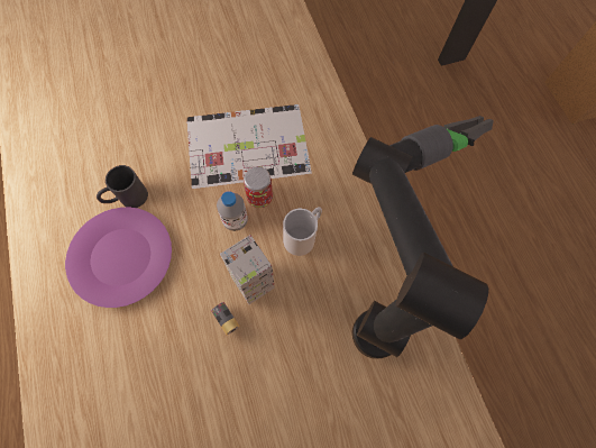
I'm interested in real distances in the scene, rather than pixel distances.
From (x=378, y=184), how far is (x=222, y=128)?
545mm

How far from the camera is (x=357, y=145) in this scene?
108.9 cm

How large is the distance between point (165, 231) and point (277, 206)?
267 mm

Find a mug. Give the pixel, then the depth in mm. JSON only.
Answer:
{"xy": [301, 229], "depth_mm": 999}

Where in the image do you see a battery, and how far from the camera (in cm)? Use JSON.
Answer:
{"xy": [225, 318], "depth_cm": 89.3}

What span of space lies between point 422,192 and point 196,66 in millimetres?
1064

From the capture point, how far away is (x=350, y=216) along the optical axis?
3.341ft

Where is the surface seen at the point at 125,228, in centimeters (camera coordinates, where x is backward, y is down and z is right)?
(-98.8, 1.0, -40.3)

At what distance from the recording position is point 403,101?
195.9 cm

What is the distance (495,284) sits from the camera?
65.35 inches

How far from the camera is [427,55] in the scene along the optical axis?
6.757 ft

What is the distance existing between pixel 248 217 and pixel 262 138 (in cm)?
21.9

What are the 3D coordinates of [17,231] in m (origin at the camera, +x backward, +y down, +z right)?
(-0.984, 0.018, -0.652)

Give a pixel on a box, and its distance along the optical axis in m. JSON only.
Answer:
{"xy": [249, 268], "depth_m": 0.775}

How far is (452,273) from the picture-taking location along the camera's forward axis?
50.6 centimetres

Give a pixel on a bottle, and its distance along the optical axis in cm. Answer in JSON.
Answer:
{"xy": [232, 211], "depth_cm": 91.1}

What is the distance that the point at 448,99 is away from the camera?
1969 millimetres

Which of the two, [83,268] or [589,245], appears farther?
[589,245]

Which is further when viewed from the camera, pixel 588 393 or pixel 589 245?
pixel 589 245

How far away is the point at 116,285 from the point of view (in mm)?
941
